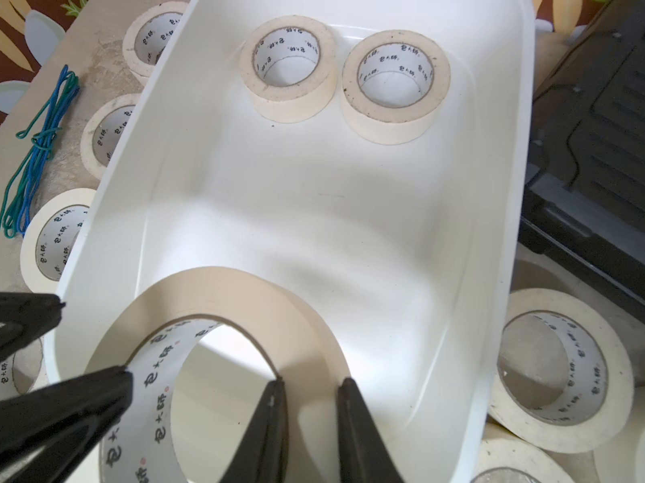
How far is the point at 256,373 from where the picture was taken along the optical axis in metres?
0.27

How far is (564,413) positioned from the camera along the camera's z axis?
0.756ft

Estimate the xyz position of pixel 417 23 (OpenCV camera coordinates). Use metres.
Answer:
(0.107, -0.231, 0.314)

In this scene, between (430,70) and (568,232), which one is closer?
(568,232)

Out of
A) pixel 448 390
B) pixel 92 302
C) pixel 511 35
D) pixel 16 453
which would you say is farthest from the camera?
pixel 511 35

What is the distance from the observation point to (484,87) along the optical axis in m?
0.29

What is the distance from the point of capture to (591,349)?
9.21 inches

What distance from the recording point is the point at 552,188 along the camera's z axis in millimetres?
220

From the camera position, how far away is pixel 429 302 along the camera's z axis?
0.27 m

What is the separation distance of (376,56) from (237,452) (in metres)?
0.36

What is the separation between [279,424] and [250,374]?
0.702 ft

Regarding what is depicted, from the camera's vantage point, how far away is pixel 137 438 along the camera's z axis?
0.11 m

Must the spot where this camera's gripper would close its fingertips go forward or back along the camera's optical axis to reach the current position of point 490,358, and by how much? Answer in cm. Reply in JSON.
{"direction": "forward", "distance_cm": 8.4}

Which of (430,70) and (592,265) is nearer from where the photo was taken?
(592,265)

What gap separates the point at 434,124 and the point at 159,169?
1.002 ft

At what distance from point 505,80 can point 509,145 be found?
6.9cm

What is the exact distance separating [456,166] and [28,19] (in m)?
0.66

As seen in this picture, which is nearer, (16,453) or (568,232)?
(16,453)

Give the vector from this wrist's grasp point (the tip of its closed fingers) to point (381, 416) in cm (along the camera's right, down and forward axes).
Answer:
(5.6, 9.7, 15.3)

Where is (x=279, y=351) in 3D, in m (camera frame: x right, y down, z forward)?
(-0.015, 0.036, 0.094)

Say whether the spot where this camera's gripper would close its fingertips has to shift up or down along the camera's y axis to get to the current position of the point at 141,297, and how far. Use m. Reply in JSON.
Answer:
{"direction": "up", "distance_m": 0.028}

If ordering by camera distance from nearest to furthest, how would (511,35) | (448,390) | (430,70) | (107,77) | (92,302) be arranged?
(448,390)
(92,302)
(511,35)
(430,70)
(107,77)

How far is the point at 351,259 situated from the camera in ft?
0.94

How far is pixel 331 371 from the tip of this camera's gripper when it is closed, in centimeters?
1.4

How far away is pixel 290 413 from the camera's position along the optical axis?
0.09 metres

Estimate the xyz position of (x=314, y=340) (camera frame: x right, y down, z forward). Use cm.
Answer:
(-0.3, 3.2, 9.3)

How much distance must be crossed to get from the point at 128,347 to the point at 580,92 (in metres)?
0.35
